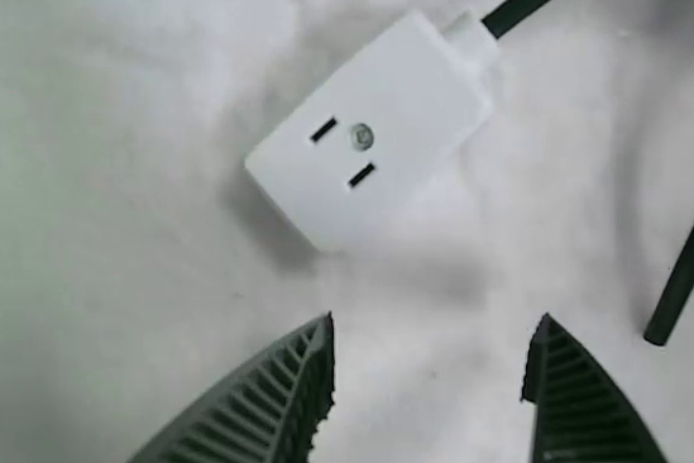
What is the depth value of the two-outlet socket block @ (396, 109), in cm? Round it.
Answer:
10 centimetres
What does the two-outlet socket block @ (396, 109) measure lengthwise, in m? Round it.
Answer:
0.05 metres
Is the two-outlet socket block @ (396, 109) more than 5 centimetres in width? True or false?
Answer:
false
